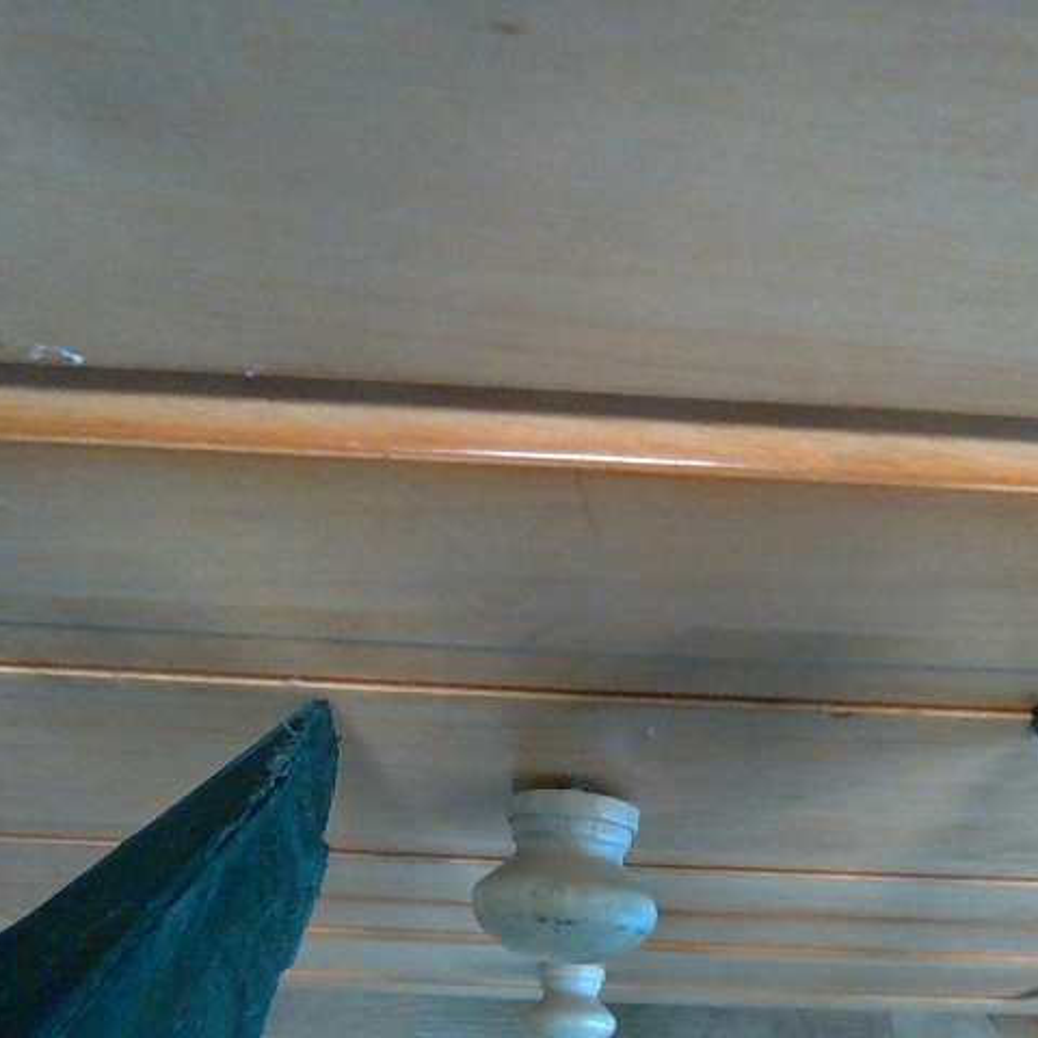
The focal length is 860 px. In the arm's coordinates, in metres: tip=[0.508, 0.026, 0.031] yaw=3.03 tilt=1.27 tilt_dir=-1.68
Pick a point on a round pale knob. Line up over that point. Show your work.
Round pale knob: at (565, 883)
Where the gripper would land: (674, 722)
Gap right in the picture ≈ -0.013 m
Gap up in the picture ≈ -0.011 m
Picture right, in the arm's axes = (cos(yaw), sin(yaw)) = (cos(3.03), sin(3.03)) = (-0.994, 0.111)
Picture up, in the arm's axes = (-sin(yaw), cos(yaw)) = (-0.111, -0.994)
Move = gap right × picture right + gap up × picture up = -0.013 × (-0.994, 0.111) + (-0.011) × (-0.111, -0.994) = (0.014, 0.009) m
New position = tip + move = (0.508, 0.026) + (0.014, 0.009) = (0.522, 0.035) m
Distance to move = √(0.014² + 0.009²) = 0.017 m
Lined up before the move (within 0.02 m)? 0.017 < 0.02, so yes
